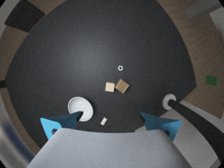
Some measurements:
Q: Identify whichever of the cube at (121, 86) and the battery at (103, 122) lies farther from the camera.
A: battery
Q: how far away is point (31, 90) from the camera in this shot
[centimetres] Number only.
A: 39.4
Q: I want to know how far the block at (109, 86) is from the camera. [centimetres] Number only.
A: 34.9
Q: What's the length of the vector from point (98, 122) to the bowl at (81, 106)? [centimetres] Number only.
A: 12.3
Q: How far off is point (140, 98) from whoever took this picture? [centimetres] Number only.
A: 39.2
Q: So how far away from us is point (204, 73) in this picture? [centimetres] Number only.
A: 104.5
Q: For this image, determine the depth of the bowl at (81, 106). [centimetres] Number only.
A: 39.7
